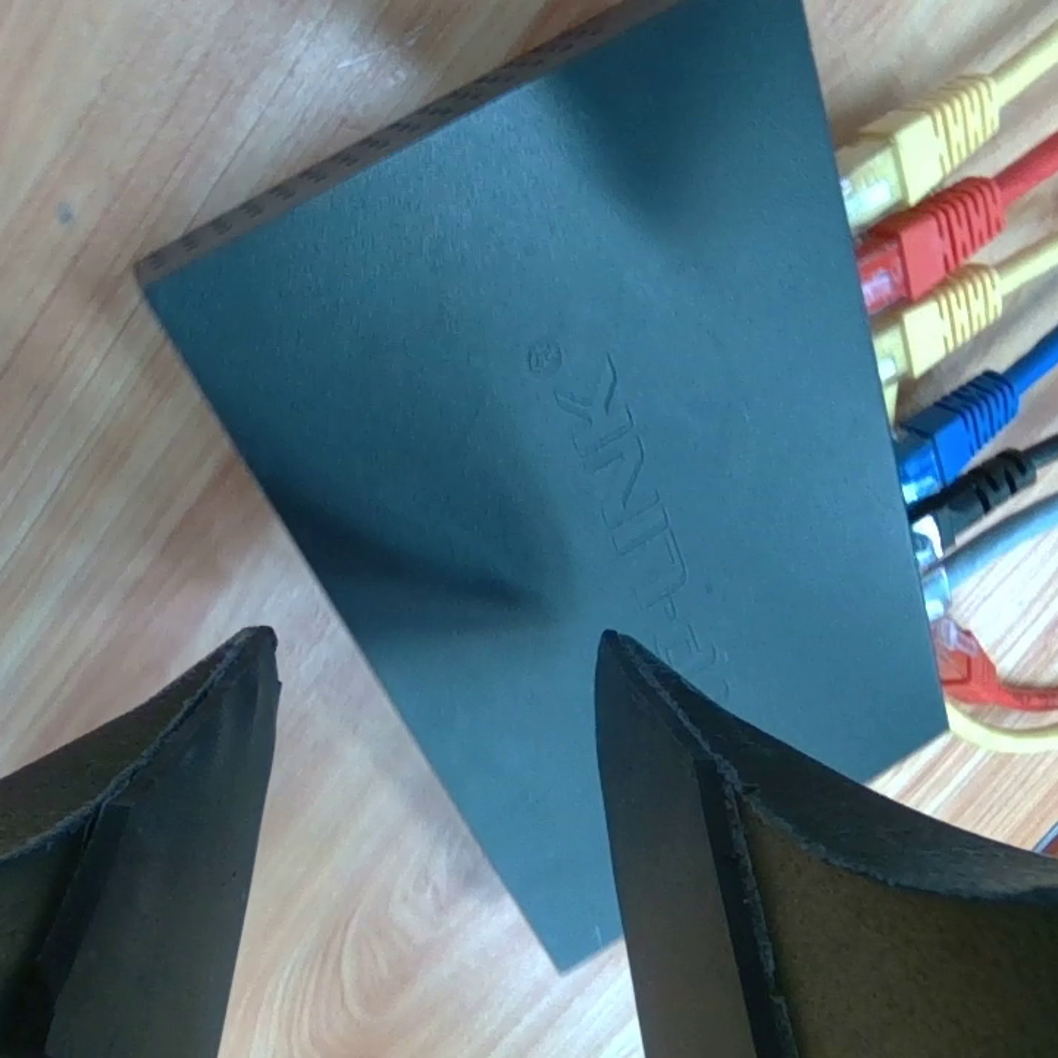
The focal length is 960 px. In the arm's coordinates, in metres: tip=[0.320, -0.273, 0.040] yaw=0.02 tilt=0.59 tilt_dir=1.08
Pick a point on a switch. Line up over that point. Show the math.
Switch: pixel (547, 441)
Spot straight below the gripper: (426, 646)
Gap right in the image: about 0.019 m
Gap up in the image: about 0.033 m
Image right, in the arm's axes = (cos(yaw), sin(yaw)) = (cos(0.02), sin(0.02)) = (1.000, 0.020)
Image up, in the arm's axes = (-sin(yaw), cos(yaw)) = (-0.020, 1.000)
Move = gap right * image right + gap up * image up = 0.019 * (1.000, 0.020) + 0.033 * (-0.020, 1.000) = (0.018, 0.033) m
New position = tip + move = (0.320, -0.273) + (0.018, 0.033) = (0.338, -0.240) m
Length of the move = sqrt(0.018^2 + 0.033^2) = 0.038 m
Already lined up (within 0.02 m)? 0.038 >= 0.02, so no
